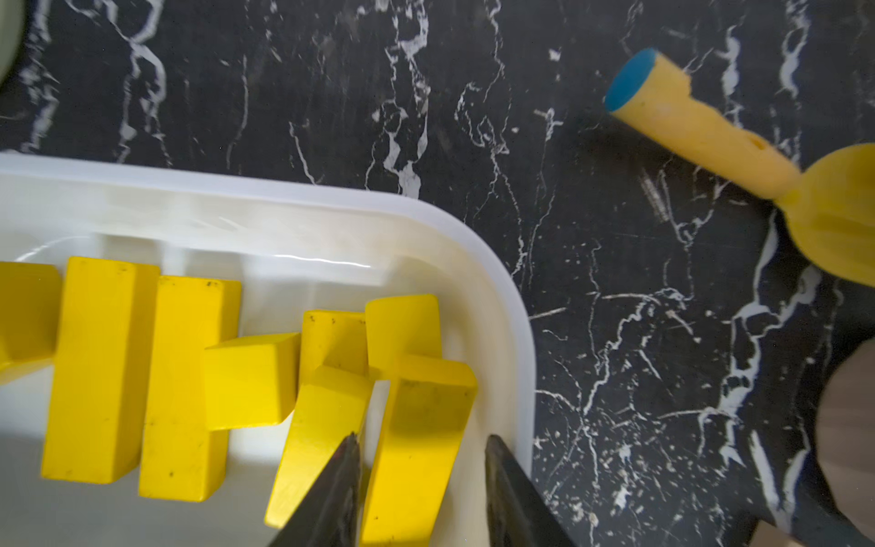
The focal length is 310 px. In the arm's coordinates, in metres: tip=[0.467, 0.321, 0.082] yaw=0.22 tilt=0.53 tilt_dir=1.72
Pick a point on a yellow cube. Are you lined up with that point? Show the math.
Yellow cube: pixel (433, 392)
Spot straight below the gripper: (424, 429)
Gap right in the picture ~ 0.003 m
Gap up in the picture ~ 0.014 m
Picture right, in the arm's axes = (cos(yaw), sin(yaw)) = (cos(0.22), sin(0.22)) = (0.976, 0.218)
Picture up, in the arm's axes = (-sin(yaw), cos(yaw)) = (-0.218, 0.976)
Move = gap right * picture right + gap up * picture up = 0.003 * (0.976, 0.218) + 0.014 * (-0.218, 0.976) = (0.000, 0.014) m
Target = tip + move = (0.467, 0.321) + (0.000, 0.014) = (0.467, 0.335) m
Distance to move = sqrt(0.000**2 + 0.014**2) = 0.014 m
Lined up (within 0.02 m)? 0.014 < 0.02, so yes
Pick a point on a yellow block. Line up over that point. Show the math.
Yellow block: pixel (107, 310)
Spot straight below the gripper: (424, 429)
Gap right in the picture ~ -0.136 m
Gap up in the picture ~ 0.038 m
Picture right, in the arm's axes = (cos(yaw), sin(yaw)) = (cos(0.22), sin(0.22)) = (0.976, 0.218)
Picture up, in the arm's axes = (-sin(yaw), cos(yaw)) = (-0.218, 0.976)
Move = gap right * picture right + gap up * picture up = -0.136 * (0.976, 0.218) + 0.038 * (-0.218, 0.976) = (-0.141, 0.007) m
Target = tip + move = (0.467, 0.321) + (-0.141, 0.007) = (0.326, 0.328) m
Distance to move = sqrt((-0.141)**2 + 0.007**2) = 0.141 m
Lined up before moving (within 0.02 m)? 0.141 >= 0.02, so no
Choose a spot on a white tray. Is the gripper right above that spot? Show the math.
White tray: pixel (317, 247)
Spot straight below the gripper: (424, 429)
Gap right in the picture ~ -0.050 m
Gap up in the picture ~ 0.066 m
Picture right, in the arm's axes = (cos(yaw), sin(yaw)) = (cos(0.22), sin(0.22)) = (0.976, 0.218)
Picture up, in the arm's axes = (-sin(yaw), cos(yaw)) = (-0.218, 0.976)
Move = gap right * picture right + gap up * picture up = -0.050 * (0.976, 0.218) + 0.066 * (-0.218, 0.976) = (-0.063, 0.054) m
Target = tip + move = (0.467, 0.321) + (-0.063, 0.054) = (0.404, 0.375) m
Distance to move = sqrt((-0.063)**2 + 0.054**2) = 0.083 m
Lined up (within 0.02 m)? 0.083 >= 0.02, so no
